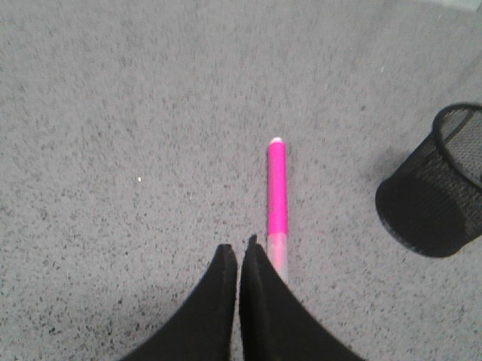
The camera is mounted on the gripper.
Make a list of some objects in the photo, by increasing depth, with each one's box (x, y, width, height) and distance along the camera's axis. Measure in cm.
1. pink marker: [267, 138, 21, 145]; 27.2 cm
2. black mesh pen holder: [376, 104, 106, 153]; 27.4 cm

